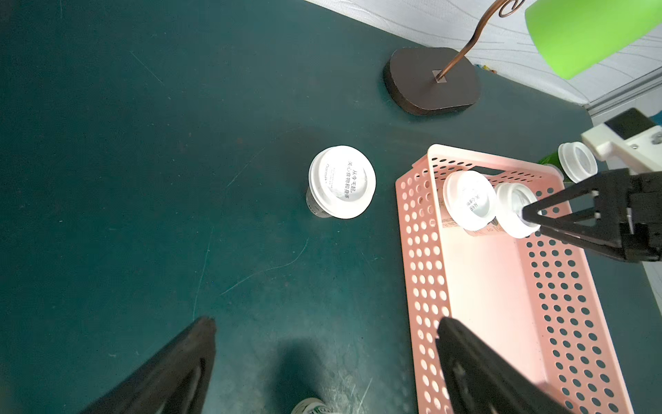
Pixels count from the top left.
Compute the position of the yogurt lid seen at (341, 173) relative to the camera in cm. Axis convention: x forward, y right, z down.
(24.5, 1.5, -2.7)

